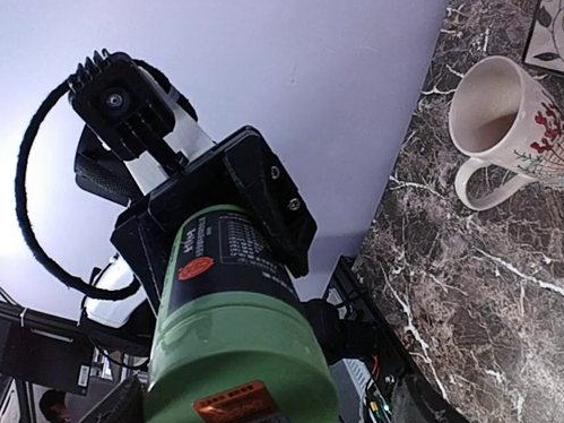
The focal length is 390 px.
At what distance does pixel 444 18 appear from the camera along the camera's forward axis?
1.903ft

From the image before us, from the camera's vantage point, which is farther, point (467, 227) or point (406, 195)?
point (406, 195)

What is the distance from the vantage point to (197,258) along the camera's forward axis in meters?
0.125

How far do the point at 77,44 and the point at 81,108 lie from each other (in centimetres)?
50.2

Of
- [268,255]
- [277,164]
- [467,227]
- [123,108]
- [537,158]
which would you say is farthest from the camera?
[467,227]

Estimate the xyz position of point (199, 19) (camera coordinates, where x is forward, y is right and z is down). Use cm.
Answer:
(56.1, -13.1, -30.8)

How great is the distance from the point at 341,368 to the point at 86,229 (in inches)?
20.82

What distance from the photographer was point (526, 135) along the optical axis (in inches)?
10.39

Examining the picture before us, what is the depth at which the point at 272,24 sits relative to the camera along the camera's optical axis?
0.584 m

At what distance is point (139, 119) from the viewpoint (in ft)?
0.566

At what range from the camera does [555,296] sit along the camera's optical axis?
31.5 cm

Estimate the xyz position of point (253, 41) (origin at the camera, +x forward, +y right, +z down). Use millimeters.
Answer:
(589, -45, -277)

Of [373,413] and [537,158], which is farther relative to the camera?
[373,413]

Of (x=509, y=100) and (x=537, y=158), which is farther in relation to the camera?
(x=509, y=100)

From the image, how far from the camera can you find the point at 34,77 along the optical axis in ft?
1.751

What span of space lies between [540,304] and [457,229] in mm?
172

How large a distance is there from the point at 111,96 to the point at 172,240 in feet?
0.271

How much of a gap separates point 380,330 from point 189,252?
1.681ft

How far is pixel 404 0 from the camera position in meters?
0.600

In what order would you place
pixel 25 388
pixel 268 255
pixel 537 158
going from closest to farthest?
pixel 268 255 → pixel 537 158 → pixel 25 388

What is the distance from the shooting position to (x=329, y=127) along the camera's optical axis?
26.14 inches

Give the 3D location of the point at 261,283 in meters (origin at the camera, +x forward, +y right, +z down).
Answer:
(0.110, -0.006, 0.021)

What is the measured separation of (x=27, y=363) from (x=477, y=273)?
3.113 feet
